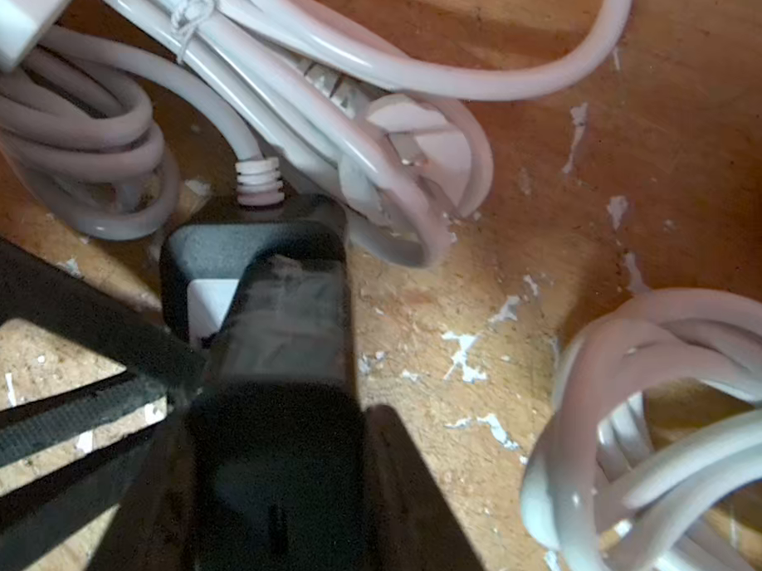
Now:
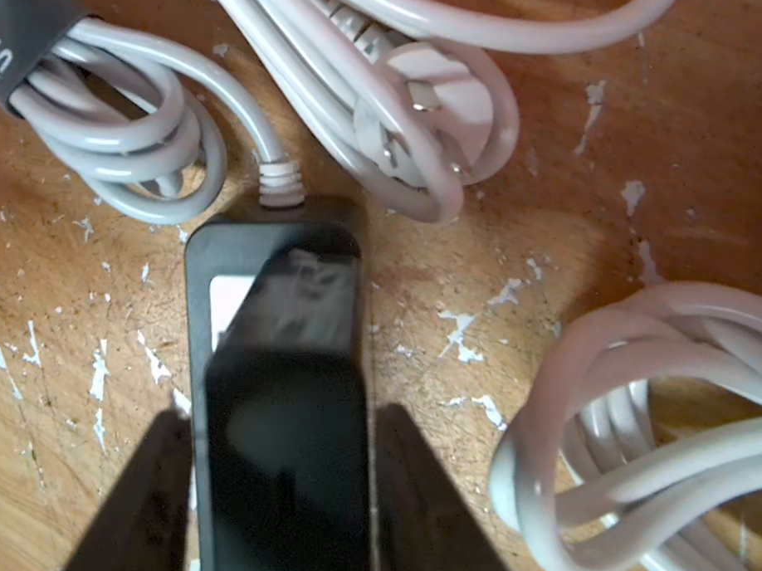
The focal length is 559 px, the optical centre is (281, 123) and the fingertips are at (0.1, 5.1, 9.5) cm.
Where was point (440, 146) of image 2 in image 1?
[425, 194]
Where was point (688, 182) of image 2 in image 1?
[665, 194]
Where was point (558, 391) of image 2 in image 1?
[587, 403]
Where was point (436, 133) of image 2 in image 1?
[420, 181]
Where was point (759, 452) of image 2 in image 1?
[748, 446]
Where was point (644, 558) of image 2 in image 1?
[659, 561]
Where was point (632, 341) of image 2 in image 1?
[640, 348]
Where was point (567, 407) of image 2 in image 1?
[591, 415]
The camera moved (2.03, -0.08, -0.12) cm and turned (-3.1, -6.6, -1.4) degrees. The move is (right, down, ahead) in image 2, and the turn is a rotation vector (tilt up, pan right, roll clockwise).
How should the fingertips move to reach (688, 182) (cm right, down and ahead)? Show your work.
In image 1: (665, 194)
Lens distortion: small
Corrected for the turn = (665, 194) rotated by (3.1, 6.6, 1.4) degrees = (764, 180)
Shift in x = 764 - 688 = 76 px
Pixels from centre = 764 - 281 = 483 px
Depth = (focal length * move right - pixels from centre * move ahead) / shift = (559 * 2.03 - 483 * (-0.12)) / 76 = (1134.77 - (-57.96)) / 76 = 1192.73 / 76 = 15.7 cm
Right of the camera = (x - centre x) * depth / focal length = (688 - 281) * 15.7 / 559 = 11.4 cm
Down from the camera = (y - centre y) * depth / focal length = (182 - 123) * 15.7 / 559 = 1.7 cm
From the fingertips = (right, down, depth) - fingertips = (11.4, 1.7, 15.7) - (0.1, 5.1, 9.5) = (11.3, -3.4, 6.2) cm
Is that point where the fingertips would close? no
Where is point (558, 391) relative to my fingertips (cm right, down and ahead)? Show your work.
In image 1: (587, 403)
Lens distortion: small
Corrected for the turn = (587, 403) rotated by (3.1, 6.6, 1.4) degrees = (660, 393)
Shift in x = 660 - 558 = 102 px
Pixels from centre = 660 - 281 = 379 px
Depth = (focal length * move right - pixels from centre * move ahead) / shift = (559 * 2.03 - 379 * (-0.12)) / 102 = (1134.77 - (-45.48)) / 102 = 1180.25 / 102 = 11.6 cm
Right of the camera: about 5.8 cm
Down from the camera: about 5.2 cm
From the fingertips = (right, down, depth) - fingertips = (5.8, 5.2, 11.6) - (0.1, 5.1, 9.5) = (5.7, 0.1, 2.1) cm
Is that point where the fingertips would close? no
